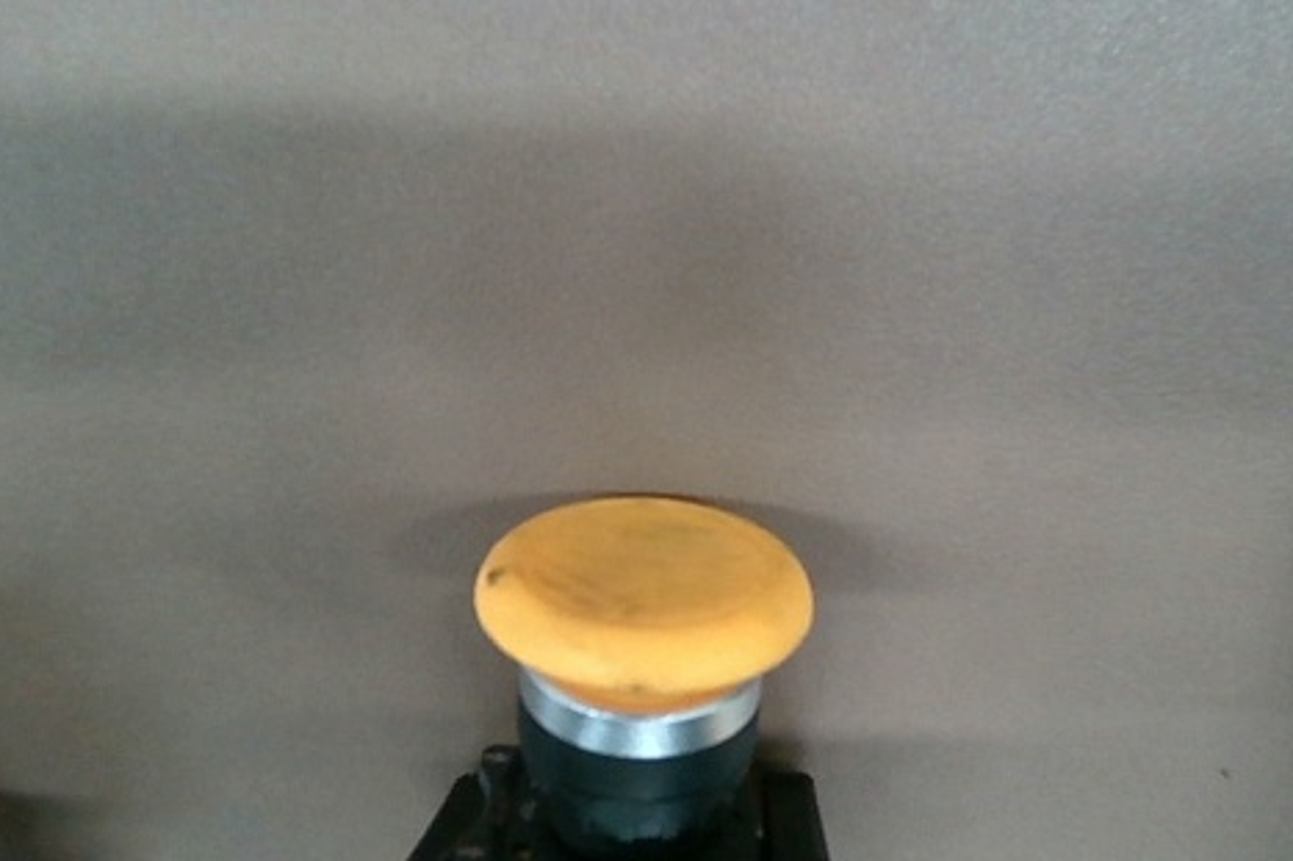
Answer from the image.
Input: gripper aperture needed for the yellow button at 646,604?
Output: 0.04 m
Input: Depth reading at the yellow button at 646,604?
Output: 0.12 m
